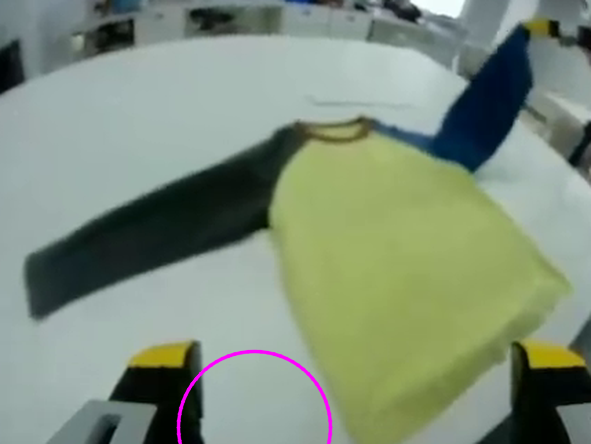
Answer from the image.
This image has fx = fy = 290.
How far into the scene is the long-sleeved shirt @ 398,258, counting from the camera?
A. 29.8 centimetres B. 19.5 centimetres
A
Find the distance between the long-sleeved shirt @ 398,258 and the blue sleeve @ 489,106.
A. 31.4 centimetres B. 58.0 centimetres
A
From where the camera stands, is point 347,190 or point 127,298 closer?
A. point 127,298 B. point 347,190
A
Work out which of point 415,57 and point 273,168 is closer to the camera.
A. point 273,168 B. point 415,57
A
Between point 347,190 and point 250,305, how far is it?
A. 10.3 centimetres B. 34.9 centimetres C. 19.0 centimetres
C
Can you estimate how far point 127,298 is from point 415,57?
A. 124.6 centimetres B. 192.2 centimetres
A
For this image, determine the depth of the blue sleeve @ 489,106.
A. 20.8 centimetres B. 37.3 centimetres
B
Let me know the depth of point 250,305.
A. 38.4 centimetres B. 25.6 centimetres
B
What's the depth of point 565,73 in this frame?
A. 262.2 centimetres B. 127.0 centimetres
A
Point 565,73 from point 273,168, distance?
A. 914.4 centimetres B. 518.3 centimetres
B
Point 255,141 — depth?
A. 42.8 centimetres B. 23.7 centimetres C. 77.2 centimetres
A
